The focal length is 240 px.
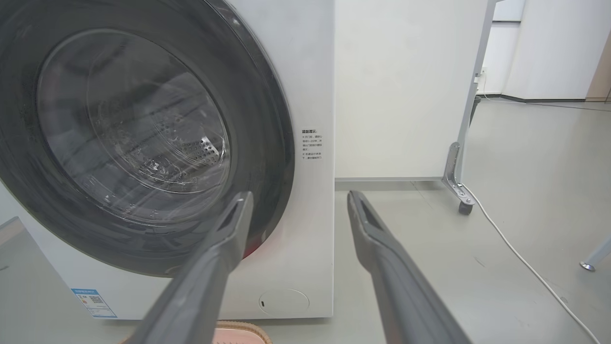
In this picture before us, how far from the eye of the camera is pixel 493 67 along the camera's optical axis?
2.476 m

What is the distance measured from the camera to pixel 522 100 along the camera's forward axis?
7.579 ft

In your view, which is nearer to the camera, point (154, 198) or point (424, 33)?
point (154, 198)

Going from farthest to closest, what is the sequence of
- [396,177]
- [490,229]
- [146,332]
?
[396,177], [490,229], [146,332]

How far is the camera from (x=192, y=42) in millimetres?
274

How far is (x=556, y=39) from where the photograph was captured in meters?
2.009

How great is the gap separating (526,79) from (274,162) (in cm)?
316.8

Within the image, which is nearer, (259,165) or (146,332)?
(146,332)

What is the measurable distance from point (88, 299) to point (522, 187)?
1481 mm

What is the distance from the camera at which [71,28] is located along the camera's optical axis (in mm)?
277

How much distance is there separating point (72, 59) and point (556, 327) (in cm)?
99.1

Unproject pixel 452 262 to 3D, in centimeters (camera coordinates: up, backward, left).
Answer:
(-25.4, -66.3, -41.2)

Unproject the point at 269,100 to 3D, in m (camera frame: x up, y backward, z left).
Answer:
(0.085, -0.285, 0.043)

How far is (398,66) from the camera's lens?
2.735ft

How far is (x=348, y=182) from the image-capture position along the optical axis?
3.524ft

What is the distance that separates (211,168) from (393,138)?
756 millimetres

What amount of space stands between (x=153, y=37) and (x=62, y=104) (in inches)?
7.58

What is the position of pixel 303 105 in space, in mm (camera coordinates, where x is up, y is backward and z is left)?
(90, -326, 3)

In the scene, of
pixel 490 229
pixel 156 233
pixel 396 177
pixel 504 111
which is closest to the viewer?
pixel 156 233

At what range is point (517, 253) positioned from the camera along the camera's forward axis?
0.667 metres

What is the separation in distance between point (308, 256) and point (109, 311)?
1.586 ft

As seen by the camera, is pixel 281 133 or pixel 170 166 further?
pixel 170 166

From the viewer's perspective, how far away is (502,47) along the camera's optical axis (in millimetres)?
2383
